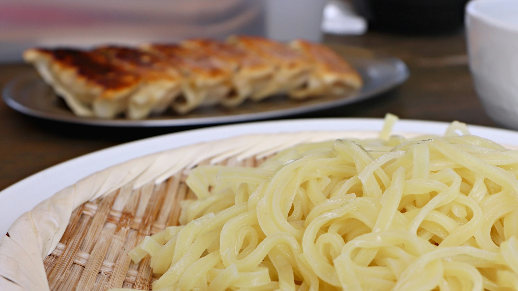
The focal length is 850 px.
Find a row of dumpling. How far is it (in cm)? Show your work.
Location: (190, 74)
Edge pixels: (45, 79), (354, 71)
Size in the image = √((354 − 45)² + (79 − 71)²) = 309 px
Real size ≈ 17.0 cm
Depth = focal length × real size / size in the image = 850 × 17.0 / 309 = 46.8 cm
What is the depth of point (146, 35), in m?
0.58
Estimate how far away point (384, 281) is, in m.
0.28
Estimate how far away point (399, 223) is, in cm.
29.3
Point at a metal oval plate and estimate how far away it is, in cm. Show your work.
Location: (267, 109)
Edge pixels: (10, 106), (407, 76)
Size in the image = √((407 − 10)² + (106 − 76)²) = 398 px
Real size ≈ 21.6 cm
Depth = focal length × real size / size in the image = 850 × 21.6 / 398 = 46.1 cm
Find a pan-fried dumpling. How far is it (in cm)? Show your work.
Location: (85, 80)
Edge pixels: (23, 54), (127, 99)
Size in the image = √((127 − 23)² + (99 − 54)²) = 113 px
Real size ≈ 5.9 cm
Depth = focal length × real size / size in the image = 850 × 5.9 / 113 = 44.4 cm
